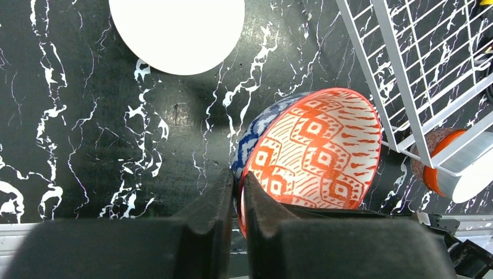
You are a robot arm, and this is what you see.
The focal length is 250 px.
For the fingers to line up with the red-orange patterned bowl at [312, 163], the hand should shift 5.7 centimetres right.
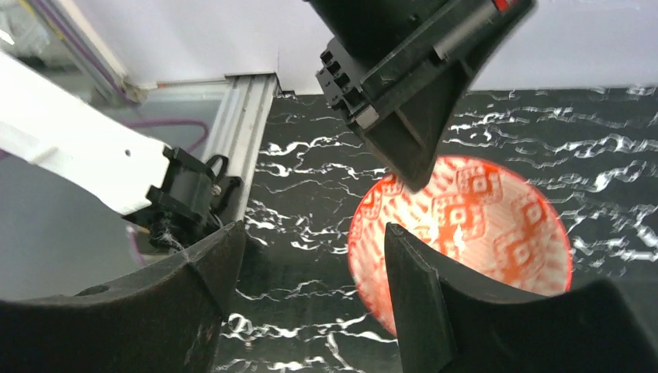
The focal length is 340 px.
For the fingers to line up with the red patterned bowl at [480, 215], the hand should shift 10.7 centimetres right.
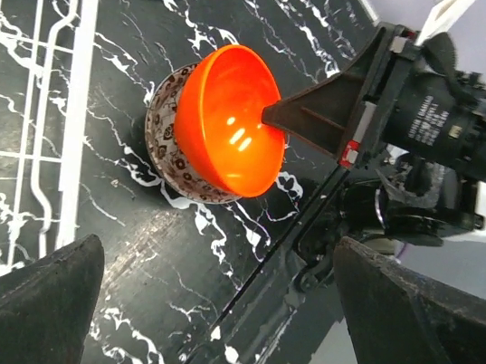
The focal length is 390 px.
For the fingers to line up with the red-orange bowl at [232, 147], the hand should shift 1.0 centimetres right.
